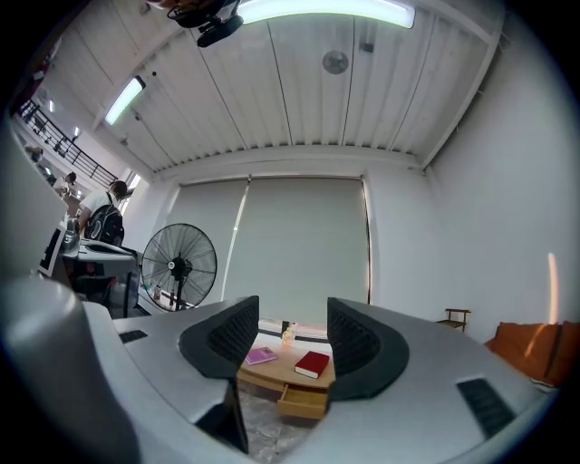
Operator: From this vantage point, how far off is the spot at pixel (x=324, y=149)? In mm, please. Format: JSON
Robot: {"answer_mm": 1767}
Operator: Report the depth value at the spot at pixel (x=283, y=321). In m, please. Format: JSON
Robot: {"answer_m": 1.366}
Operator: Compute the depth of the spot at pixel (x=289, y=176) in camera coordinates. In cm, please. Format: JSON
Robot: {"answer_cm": 202.8}
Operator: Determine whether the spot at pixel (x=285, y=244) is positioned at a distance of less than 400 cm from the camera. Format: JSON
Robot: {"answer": true}
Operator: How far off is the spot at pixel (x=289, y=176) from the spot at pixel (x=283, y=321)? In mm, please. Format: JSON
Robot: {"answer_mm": 1979}
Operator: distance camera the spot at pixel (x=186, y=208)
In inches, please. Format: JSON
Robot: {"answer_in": 84.3}
